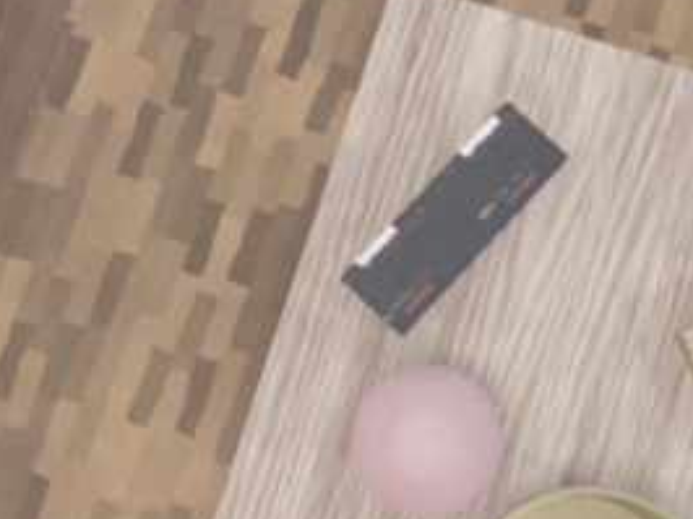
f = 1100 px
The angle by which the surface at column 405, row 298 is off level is 0 degrees.
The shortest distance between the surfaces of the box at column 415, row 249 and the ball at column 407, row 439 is 1.6cm.
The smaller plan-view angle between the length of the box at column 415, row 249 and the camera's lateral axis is 47 degrees.
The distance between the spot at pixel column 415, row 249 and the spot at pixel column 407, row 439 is 9.8cm.
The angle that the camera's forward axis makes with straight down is 6 degrees.
